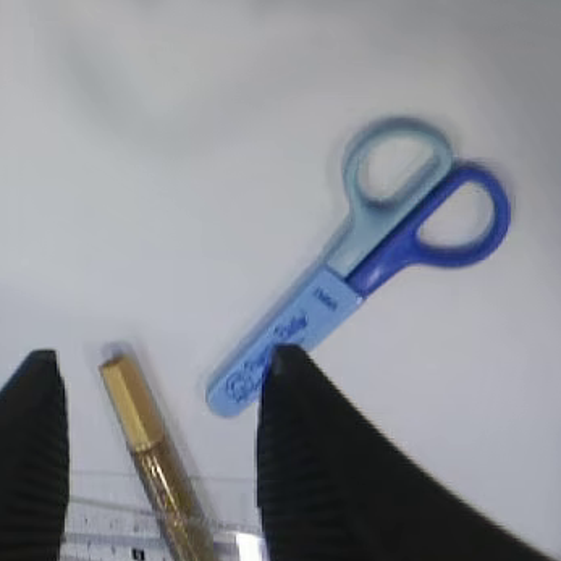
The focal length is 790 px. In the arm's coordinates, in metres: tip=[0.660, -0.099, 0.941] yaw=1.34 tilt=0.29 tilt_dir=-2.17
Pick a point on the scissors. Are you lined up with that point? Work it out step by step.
Scissors: at (379, 243)
Going straight down, the gripper lands at: (272, 143)
Error right in the image ~ 0.035 m
Error up in the image ~ -0.028 m
Image right, in the arm's axes = (cos(yaw), sin(yaw)) = (cos(1.34), sin(1.34)) = (0.229, 0.973)
Image up, in the arm's axes = (-sin(yaw), cos(yaw)) = (-0.973, 0.229)
Move = error right * image right + error up * image up = 0.035 * (0.229, 0.973) + (-0.028) * (-0.973, 0.229) = (0.035, 0.028) m
Target = tip + move = (0.660, -0.099) + (0.035, 0.028) = (0.695, -0.071) m
Distance to move = sqrt(0.035**2 + 0.028**2) = 0.045 m
Lined up (within 0.02 m)? 0.045 >= 0.02, so no
